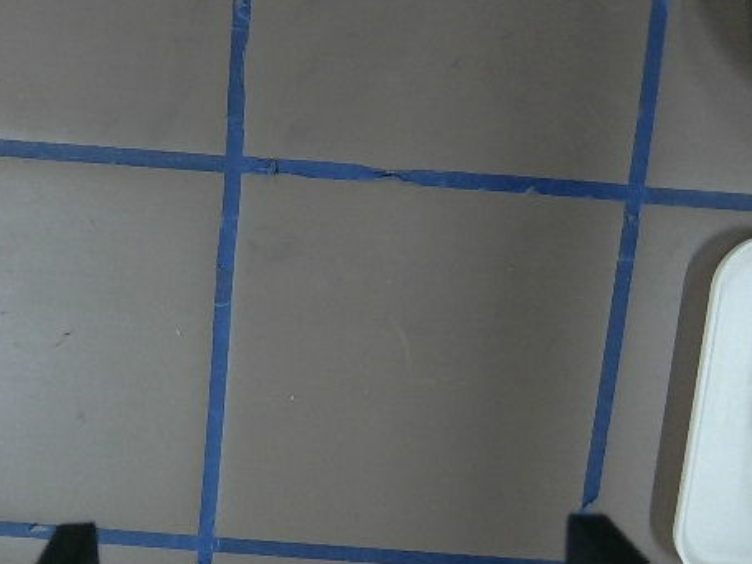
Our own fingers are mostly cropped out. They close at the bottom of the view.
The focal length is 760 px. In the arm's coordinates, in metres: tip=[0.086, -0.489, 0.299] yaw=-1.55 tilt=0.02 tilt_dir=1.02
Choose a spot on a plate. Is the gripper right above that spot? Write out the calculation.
Plate: pixel (734, 523)
Spot straight below the gripper: (299, 312)
Offset right in the picture ≈ 0.274 m
Offset up in the picture ≈ -0.140 m
Picture right, in the arm's axes = (cos(yaw), sin(yaw)) = (cos(-1.55), sin(-1.55)) = (0.021, -1.000)
Picture up, in the arm's axes = (-sin(yaw), cos(yaw)) = (1.000, 0.021)
Move = offset right × picture right + offset up × picture up = 0.274 × (0.021, -1.000) + (-0.140) × (1.000, 0.021) = (-0.134, -0.277) m
New position = tip + move = (0.086, -0.489) + (-0.134, -0.277) = (-0.048, -0.766) m
Length of the move = √((-0.134)² + (-0.277)²) = 0.308 m
Lined up (within 0.02 m)? 0.308 ≥ 0.02, so no
